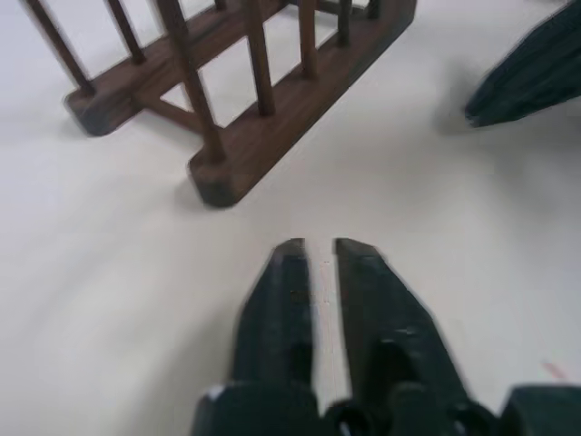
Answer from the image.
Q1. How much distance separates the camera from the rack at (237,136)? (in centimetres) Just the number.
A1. 16.8

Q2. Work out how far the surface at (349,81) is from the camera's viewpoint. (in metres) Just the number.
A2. 0.205

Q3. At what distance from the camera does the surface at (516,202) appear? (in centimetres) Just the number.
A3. 15.5

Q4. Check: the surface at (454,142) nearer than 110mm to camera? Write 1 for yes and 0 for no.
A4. 0

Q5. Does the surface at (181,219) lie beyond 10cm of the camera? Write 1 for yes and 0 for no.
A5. 1

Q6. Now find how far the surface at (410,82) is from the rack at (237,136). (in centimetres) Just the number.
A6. 11.3

